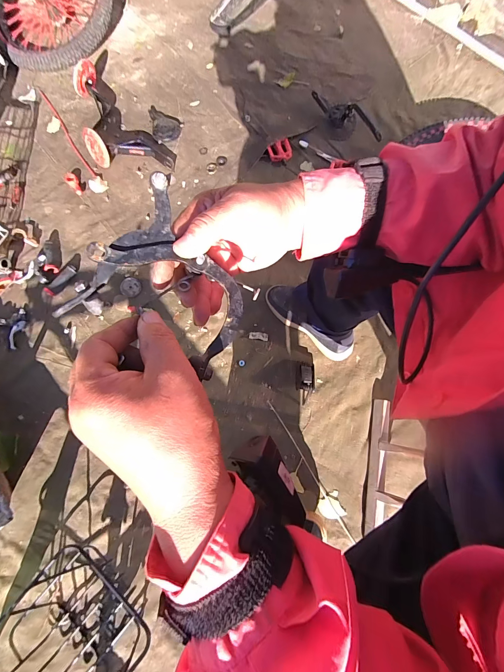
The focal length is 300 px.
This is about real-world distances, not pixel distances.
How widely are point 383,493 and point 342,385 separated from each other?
0.843 ft

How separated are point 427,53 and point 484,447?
1455 mm

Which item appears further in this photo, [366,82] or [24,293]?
[366,82]

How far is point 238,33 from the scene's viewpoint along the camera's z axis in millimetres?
1219

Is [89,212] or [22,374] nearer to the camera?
[22,374]

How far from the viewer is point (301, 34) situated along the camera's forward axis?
3.877 ft

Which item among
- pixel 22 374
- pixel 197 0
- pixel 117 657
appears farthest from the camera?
pixel 197 0

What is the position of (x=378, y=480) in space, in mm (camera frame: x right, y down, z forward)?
(291, 335, 691)

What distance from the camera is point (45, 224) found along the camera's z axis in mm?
936

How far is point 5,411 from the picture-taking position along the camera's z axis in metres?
0.759

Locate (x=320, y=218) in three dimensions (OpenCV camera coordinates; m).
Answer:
(0.062, -0.106, 0.276)

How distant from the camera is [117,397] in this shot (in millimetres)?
163

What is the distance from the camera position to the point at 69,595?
0.638 metres

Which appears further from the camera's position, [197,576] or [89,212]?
[89,212]

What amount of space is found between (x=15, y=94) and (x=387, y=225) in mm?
1496

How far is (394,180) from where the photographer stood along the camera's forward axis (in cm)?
26.1

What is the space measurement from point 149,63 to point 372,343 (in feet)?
4.327

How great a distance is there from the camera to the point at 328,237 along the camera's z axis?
0.287 m

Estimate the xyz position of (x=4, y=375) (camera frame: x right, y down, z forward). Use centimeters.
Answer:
(-66.0, 10.9, 78.5)

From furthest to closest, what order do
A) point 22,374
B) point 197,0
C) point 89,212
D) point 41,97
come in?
point 197,0 → point 41,97 → point 89,212 → point 22,374

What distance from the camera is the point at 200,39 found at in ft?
3.901

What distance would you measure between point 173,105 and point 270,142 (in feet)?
1.337

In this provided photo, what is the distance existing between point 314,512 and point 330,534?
0.066 metres
